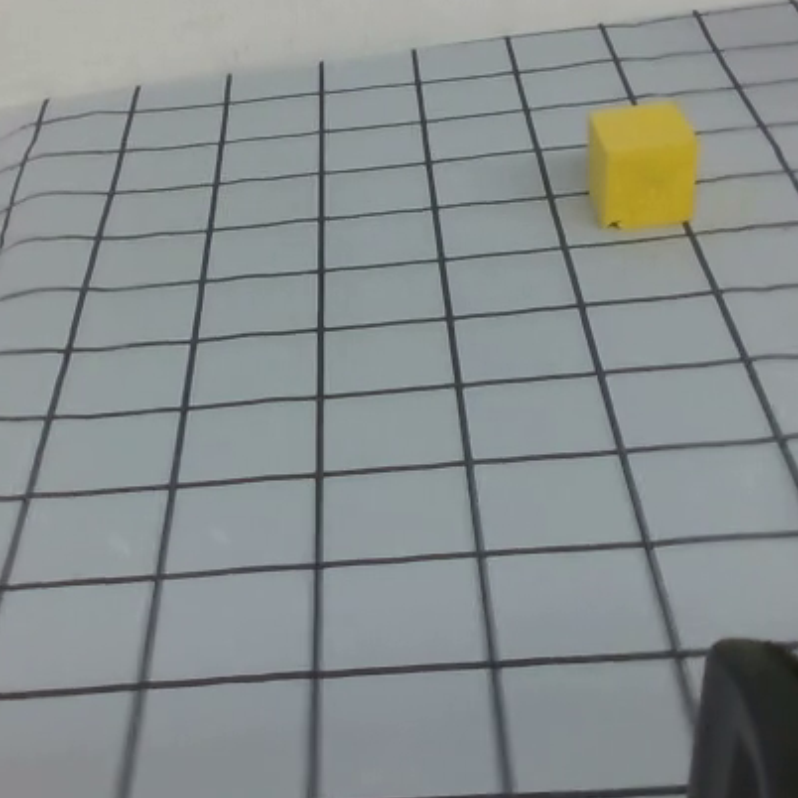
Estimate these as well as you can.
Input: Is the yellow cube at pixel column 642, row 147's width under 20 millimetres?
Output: no
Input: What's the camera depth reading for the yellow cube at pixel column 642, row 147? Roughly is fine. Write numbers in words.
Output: four hundred sixty-six millimetres
